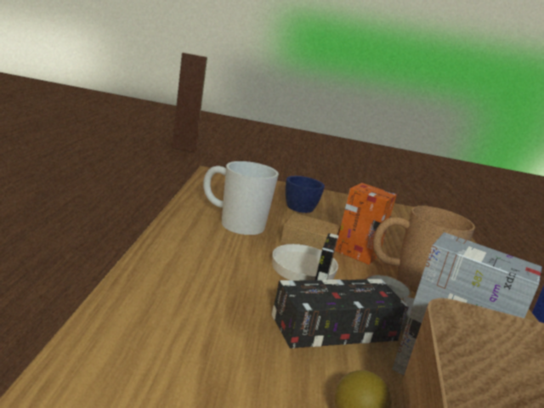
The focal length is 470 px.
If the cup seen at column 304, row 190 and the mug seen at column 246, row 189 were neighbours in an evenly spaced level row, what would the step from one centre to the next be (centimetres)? 14.4
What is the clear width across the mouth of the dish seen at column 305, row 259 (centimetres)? 8.0
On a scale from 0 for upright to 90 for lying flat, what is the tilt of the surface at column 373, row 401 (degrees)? 40
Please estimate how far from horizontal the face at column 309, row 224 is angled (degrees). 0
